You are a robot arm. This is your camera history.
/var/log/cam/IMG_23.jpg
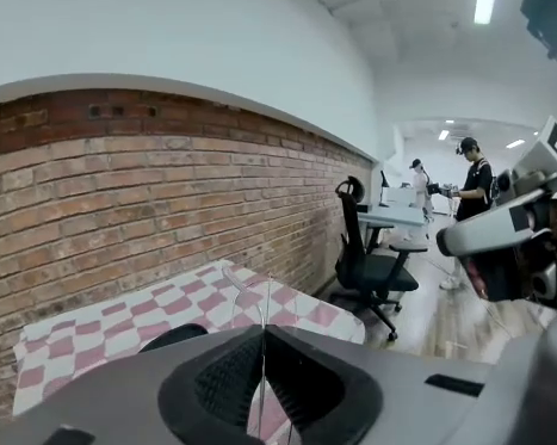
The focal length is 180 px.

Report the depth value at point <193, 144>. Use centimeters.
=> 63.4
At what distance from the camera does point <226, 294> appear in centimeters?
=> 52.2
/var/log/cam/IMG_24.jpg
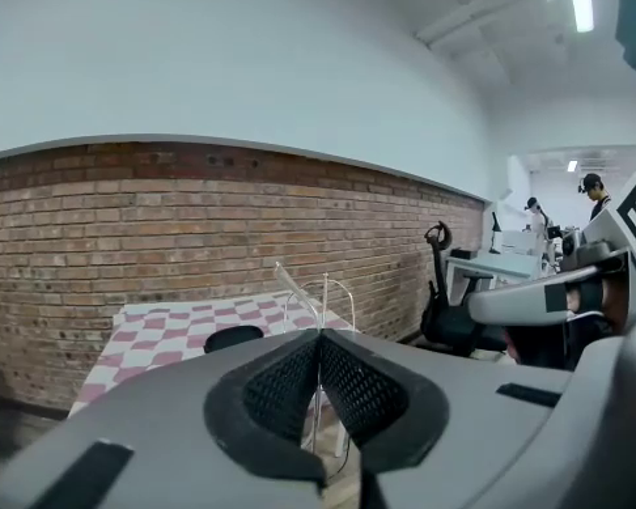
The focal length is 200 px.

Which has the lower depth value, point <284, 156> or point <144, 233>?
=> point <144, 233>
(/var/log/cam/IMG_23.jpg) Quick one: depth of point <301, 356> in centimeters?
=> 7.3
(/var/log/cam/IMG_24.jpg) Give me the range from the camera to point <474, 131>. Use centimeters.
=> 163.1
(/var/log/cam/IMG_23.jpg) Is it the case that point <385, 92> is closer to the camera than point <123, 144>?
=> no
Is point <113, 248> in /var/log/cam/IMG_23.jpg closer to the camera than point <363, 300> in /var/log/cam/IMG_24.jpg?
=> yes
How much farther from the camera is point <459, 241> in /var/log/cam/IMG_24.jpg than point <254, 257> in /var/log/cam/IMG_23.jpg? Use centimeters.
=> 96.9
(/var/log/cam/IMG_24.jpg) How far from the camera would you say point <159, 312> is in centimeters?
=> 65.0
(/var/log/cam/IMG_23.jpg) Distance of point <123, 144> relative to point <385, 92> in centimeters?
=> 335.2
